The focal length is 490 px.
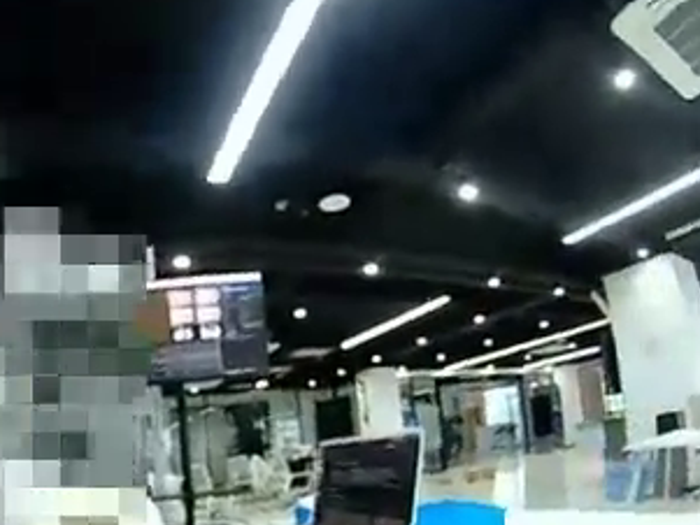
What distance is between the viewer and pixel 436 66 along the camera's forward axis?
104.74 inches

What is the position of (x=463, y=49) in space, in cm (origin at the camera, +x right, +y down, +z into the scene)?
(71.6, -121.1, 256.6)

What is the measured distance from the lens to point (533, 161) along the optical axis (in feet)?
11.72

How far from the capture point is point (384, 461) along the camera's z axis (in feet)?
2.58

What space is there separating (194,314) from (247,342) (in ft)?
0.69

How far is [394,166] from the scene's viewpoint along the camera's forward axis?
343.2 cm

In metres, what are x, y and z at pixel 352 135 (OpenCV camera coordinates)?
(0.055, -0.809, 3.097)

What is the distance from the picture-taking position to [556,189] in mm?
3928

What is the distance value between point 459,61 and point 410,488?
2527 mm

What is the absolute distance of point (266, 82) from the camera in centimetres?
217.8

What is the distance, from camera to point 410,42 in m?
2.49

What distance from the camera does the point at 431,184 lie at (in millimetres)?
3706

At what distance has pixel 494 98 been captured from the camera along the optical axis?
9.670ft

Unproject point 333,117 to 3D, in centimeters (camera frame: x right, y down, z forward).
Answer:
(-4.8, -88.1, 291.1)
